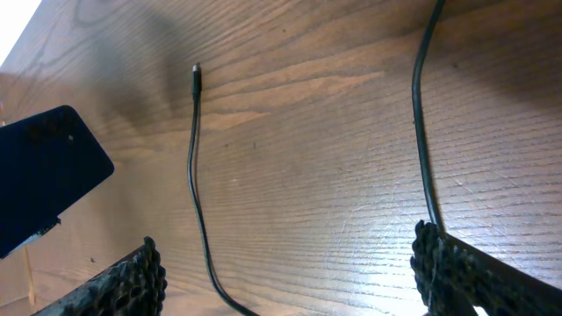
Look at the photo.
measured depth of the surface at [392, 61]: 19 centimeters
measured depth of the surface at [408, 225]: 20 centimeters
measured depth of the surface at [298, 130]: 24 centimeters
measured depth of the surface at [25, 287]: 76 centimeters
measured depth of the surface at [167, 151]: 35 centimeters
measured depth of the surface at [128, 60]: 38 centimeters
